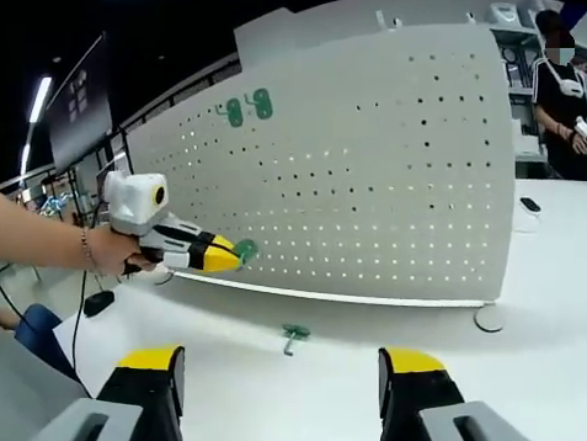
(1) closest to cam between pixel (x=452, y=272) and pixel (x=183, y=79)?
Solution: That would be pixel (x=452, y=272).
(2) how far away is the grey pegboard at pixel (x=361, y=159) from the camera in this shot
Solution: About 31.3cm from the camera.
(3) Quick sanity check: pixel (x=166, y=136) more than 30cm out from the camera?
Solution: Yes.
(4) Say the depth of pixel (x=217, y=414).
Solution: Estimated at 22.7cm.
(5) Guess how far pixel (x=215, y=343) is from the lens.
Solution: Roughly 35.3cm from the viewpoint.
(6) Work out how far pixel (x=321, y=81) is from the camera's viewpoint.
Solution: Roughly 29.5cm from the viewpoint.
